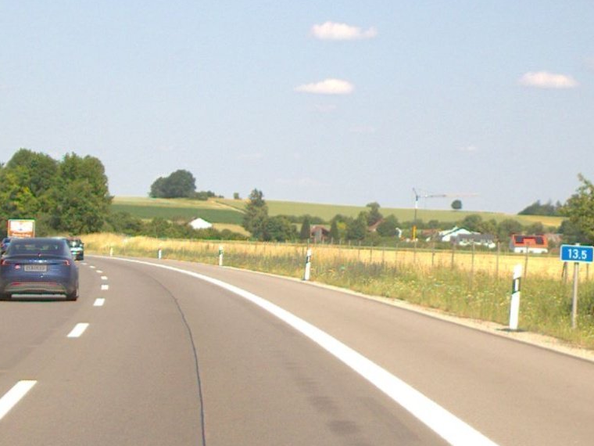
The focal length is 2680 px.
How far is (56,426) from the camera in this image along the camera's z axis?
20.4 m

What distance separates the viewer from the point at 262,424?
20784mm

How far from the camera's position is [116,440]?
1943 centimetres

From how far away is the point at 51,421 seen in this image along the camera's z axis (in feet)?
70.0

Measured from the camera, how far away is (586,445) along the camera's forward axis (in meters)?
19.4

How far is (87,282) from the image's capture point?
191 feet

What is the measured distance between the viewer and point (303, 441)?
63.7ft

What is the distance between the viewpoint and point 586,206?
156ft
